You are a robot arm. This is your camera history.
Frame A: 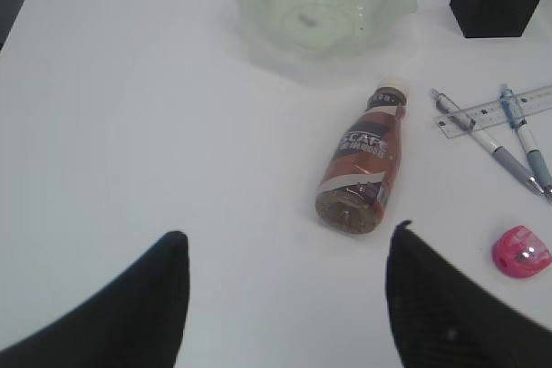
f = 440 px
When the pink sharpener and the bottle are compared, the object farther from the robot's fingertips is the pink sharpener.
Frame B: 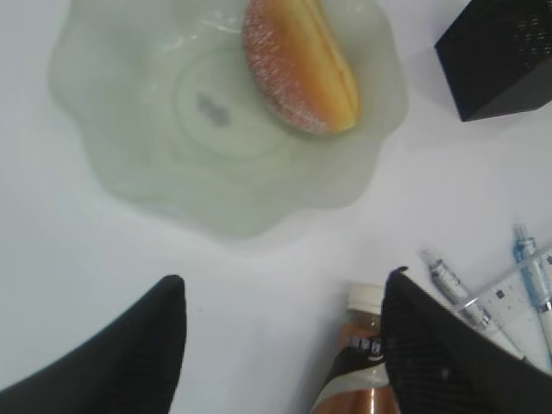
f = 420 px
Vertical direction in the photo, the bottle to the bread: up.
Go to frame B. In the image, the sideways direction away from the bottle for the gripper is left.
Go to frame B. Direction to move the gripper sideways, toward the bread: right.
